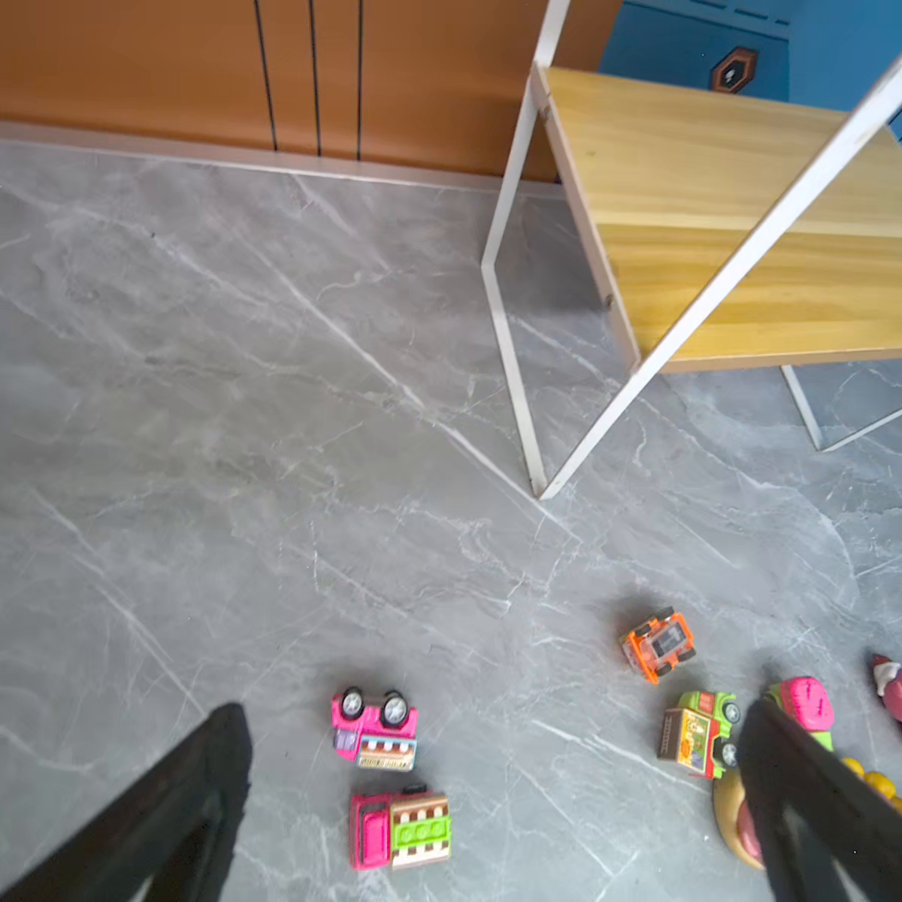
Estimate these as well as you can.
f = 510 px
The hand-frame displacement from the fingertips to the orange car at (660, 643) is 0.105 m to the right, 0.162 m down and 0.170 m forward.
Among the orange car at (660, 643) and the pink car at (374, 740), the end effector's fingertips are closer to the pink car.
